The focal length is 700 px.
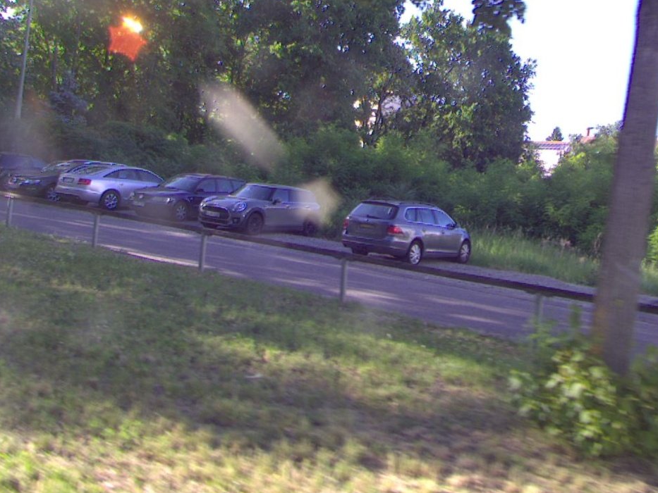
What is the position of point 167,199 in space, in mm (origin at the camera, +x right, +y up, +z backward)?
(-4772, 1362, -21372)

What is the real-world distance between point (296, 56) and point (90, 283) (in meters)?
47.1

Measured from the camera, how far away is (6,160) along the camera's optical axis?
28274mm

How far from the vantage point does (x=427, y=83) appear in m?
74.2

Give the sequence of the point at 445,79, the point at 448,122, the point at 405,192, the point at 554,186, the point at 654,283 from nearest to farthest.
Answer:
the point at 654,283
the point at 554,186
the point at 405,192
the point at 448,122
the point at 445,79

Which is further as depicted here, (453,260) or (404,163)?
(404,163)

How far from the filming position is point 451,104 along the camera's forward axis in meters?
72.0

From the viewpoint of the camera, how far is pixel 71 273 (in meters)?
8.84

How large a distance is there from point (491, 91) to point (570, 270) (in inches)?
2284

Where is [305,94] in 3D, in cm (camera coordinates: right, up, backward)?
(-170, 1098, -5190)

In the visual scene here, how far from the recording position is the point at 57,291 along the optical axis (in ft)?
25.4

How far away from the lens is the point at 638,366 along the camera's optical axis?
721cm

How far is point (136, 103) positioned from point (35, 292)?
46951 millimetres

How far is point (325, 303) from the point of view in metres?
8.60

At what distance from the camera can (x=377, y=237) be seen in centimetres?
1603

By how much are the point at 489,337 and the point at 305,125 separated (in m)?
44.3

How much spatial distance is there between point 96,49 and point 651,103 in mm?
48067

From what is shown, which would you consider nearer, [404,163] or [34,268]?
[34,268]

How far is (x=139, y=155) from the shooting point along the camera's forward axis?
1381 inches

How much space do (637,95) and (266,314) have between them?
182 inches

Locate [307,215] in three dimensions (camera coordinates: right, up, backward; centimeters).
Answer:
(-63, 93, -2159)

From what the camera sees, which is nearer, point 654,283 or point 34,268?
point 34,268

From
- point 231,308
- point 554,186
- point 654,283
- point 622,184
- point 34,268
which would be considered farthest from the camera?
point 554,186
